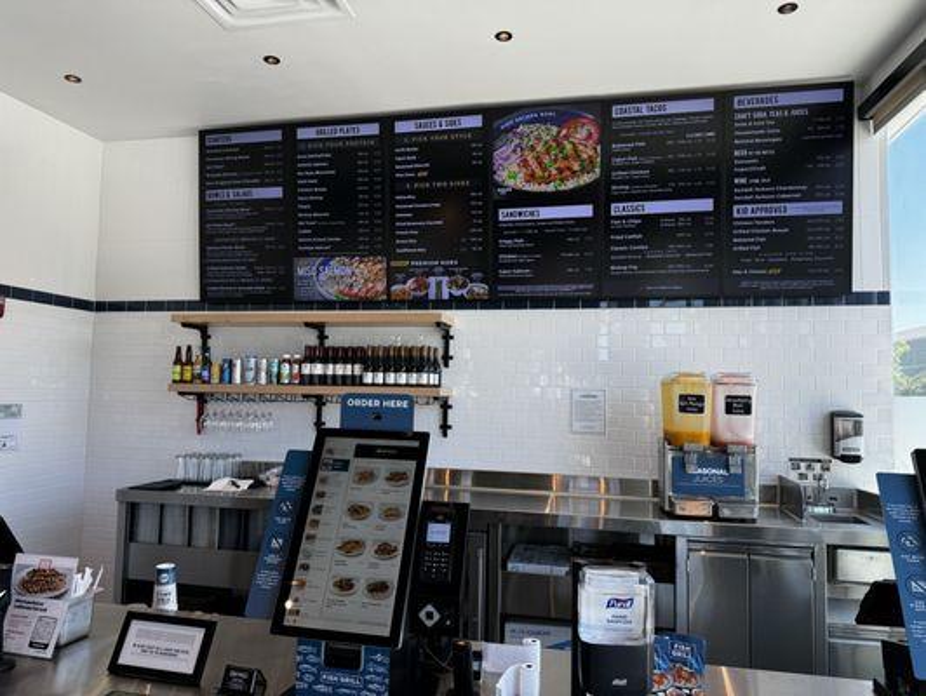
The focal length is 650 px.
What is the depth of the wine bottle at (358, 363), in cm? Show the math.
Edges: (359, 346), (357, 385)
True size ≈ 22.9 cm
Size in the image = √((359 - 357)² + (385 - 346)²) = 39 px
Depth = focal length · true size / size in the image = 650 · 22.9 / 39 = 381.7 cm
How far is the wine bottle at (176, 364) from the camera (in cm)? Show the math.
Edges: (178, 345), (176, 383)
True size ≈ 23.2 cm
Size in the image = √((178 - 176)² + (383 - 345)²) = 38 px
Depth = focal length · true size / size in the image = 650 · 23.2 / 38 = 396.8 cm
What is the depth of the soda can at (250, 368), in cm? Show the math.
Edges: (250, 355), (249, 384)
True size ≈ 17.4 cm
Size in the image = √((250 - 249)² + (384 - 355)²) = 29 px
Depth = focal length · true size / size in the image = 650 · 17.4 / 29 = 390.0 cm
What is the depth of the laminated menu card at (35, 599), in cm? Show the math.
Edges: (46, 555), (28, 657)
True size ≈ 23.0 cm
Size in the image = √((46 - 28)² + (657 - 555)²) = 104 px
Depth = focal length · true size / size in the image = 650 · 23.0 / 104 = 143.8 cm
